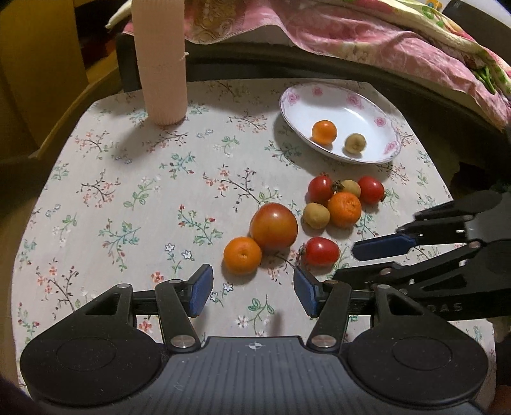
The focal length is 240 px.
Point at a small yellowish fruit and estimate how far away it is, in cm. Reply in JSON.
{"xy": [316, 215], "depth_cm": 22.1}
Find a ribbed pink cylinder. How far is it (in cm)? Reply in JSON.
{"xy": [158, 20], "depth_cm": 16.4}
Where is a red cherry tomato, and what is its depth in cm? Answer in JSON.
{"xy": [371, 189], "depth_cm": 24.1}
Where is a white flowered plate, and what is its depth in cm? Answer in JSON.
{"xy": [306, 104], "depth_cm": 32.8}
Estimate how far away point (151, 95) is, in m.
0.243
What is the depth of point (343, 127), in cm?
31.9
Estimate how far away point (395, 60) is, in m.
0.299
